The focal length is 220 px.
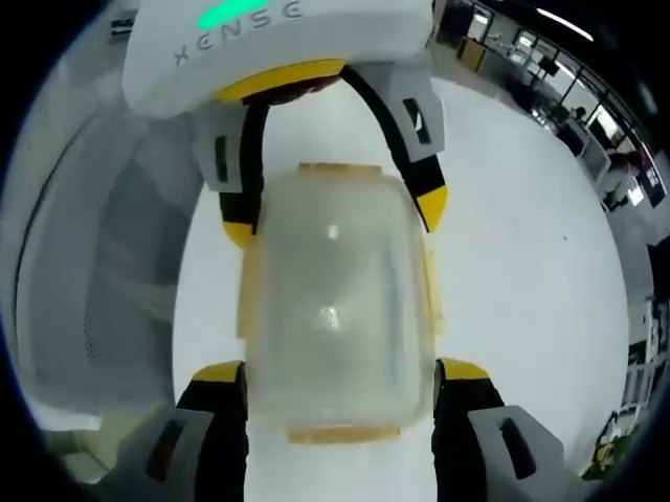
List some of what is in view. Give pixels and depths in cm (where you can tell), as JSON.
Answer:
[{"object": "worktop", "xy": [523, 261], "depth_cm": 21.8}, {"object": "container", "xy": [335, 303], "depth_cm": 16.7}, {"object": "chair", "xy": [94, 261]}]

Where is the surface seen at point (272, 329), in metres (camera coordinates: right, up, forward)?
(-0.049, -0.054, 0.156)

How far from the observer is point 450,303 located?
0.636 ft

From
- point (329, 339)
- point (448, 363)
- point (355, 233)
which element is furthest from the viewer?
point (355, 233)

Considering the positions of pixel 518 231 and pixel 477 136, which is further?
pixel 477 136

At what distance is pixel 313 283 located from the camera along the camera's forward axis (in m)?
0.170

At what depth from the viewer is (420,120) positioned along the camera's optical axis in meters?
0.084

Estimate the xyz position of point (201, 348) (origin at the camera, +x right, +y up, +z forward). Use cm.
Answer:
(-12.6, -8.4, 16.4)

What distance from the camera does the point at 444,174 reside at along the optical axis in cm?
25.7

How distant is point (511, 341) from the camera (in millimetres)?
180

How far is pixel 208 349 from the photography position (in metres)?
0.165

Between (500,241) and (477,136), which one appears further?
(477,136)

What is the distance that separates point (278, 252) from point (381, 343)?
0.107 meters

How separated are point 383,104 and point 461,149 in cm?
29.5

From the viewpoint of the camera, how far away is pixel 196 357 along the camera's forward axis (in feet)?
0.526

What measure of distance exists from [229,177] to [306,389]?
0.510 feet

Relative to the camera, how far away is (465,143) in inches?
11.58

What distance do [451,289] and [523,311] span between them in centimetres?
11.8
